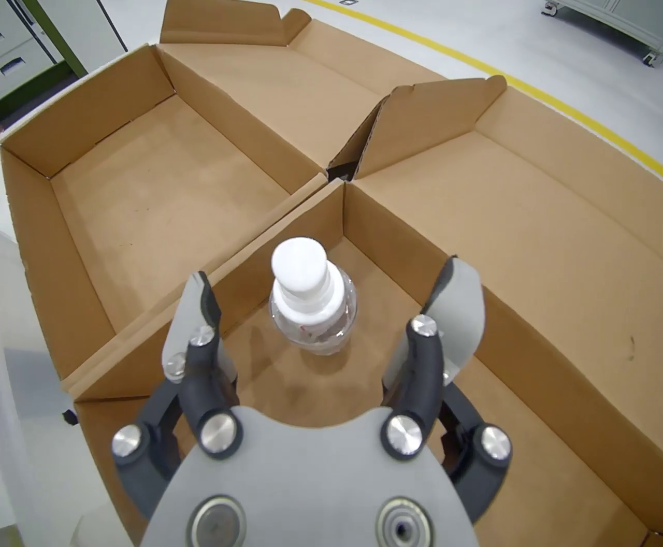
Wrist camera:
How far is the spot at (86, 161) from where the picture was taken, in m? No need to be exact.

0.30

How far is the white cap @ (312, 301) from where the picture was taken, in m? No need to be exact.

0.08

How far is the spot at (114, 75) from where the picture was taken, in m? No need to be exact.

0.28

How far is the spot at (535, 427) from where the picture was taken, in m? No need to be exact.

0.16

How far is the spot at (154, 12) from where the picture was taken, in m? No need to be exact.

2.05

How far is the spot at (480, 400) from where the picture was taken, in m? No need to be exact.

0.17

